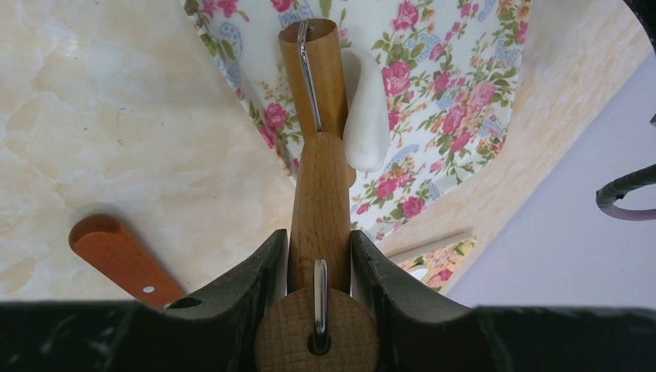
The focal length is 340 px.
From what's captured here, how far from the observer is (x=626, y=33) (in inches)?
14.89

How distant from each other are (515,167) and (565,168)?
14.9cm

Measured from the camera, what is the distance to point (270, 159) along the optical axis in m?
0.231

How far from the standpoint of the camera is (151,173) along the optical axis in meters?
0.192

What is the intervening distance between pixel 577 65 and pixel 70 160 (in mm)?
470

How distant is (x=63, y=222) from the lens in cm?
18.5

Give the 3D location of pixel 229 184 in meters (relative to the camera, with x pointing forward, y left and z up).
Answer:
(0.227, 0.067, 0.002)

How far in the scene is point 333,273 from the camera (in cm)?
9.3

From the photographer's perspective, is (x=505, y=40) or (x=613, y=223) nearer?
(x=505, y=40)

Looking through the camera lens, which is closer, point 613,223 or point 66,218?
point 66,218

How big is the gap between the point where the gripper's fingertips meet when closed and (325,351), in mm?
73

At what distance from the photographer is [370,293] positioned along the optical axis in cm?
7.9

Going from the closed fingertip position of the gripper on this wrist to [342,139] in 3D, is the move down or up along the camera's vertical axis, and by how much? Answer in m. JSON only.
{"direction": "up", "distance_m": 0.046}

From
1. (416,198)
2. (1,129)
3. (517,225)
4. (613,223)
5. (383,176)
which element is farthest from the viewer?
(517,225)

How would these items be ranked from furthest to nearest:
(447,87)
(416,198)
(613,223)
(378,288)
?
(613,223)
(416,198)
(447,87)
(378,288)

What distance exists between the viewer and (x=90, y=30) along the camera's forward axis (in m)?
0.138

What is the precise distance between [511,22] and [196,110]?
24.0cm

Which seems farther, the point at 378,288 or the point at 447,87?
the point at 447,87

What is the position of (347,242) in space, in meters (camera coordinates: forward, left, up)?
(0.129, -0.007, -0.021)

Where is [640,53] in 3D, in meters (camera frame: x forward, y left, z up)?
(0.434, -0.410, 0.176)

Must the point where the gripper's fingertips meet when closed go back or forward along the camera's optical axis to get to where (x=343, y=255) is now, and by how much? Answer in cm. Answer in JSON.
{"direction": "back", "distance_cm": 2.8}

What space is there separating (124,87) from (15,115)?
45 millimetres

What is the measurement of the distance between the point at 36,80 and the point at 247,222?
0.152 meters

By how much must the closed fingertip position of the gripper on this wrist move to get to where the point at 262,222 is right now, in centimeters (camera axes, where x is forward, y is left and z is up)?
(12.0, 4.9, -0.7)

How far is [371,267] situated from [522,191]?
0.543 m

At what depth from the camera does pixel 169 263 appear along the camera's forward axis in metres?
0.246

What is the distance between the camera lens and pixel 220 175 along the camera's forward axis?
0.218 meters
